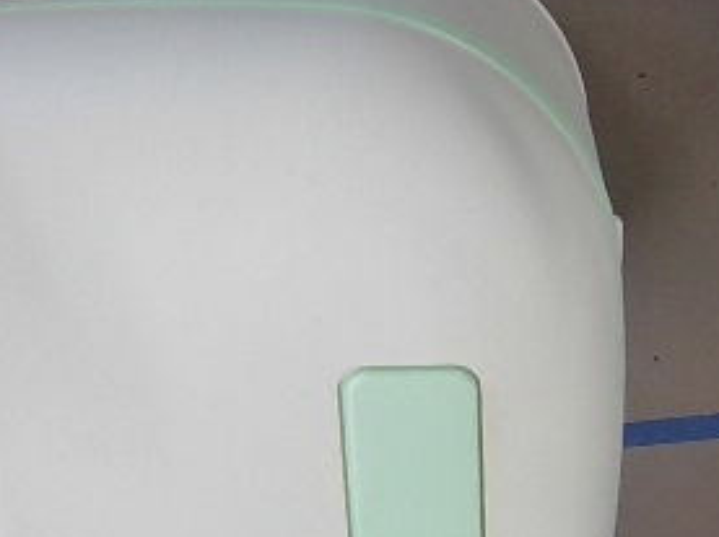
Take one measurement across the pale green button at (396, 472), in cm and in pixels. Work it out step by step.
Physical span ≈ 2.5 cm
Endpoints: (345, 474), (480, 469)
Apparent span = sqrt((480 - 345)^2 + (474 - 469)^2) = 135 px
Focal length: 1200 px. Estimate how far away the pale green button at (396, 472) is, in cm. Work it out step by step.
Distance = focal length * physical span / apparent span = 1200 * 2.5 / 135 = 22.2 cm
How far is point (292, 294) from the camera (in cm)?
21.3
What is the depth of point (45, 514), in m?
0.233
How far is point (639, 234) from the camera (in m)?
0.399
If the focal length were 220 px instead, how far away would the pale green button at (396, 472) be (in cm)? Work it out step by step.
Distance = focal length * physical span / apparent span = 220 * 2.5 / 135 = 4.1 cm
